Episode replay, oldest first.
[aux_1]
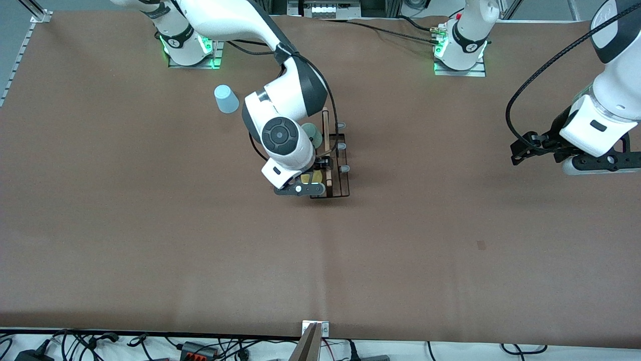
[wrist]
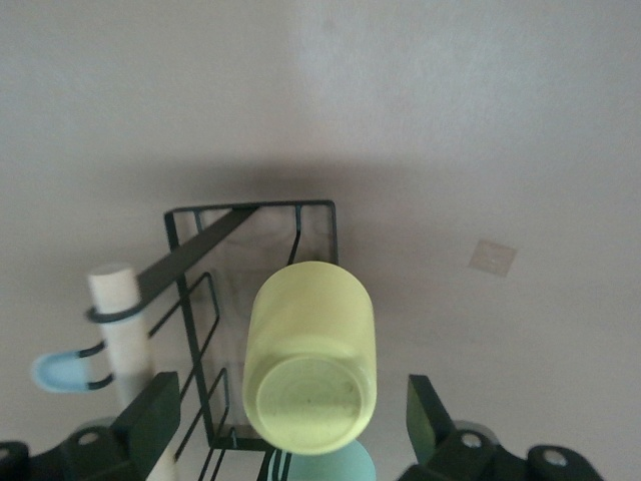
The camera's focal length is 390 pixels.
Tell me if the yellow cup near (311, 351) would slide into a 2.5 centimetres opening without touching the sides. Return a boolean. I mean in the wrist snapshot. False
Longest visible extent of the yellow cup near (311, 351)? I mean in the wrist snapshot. 9.0 centimetres.
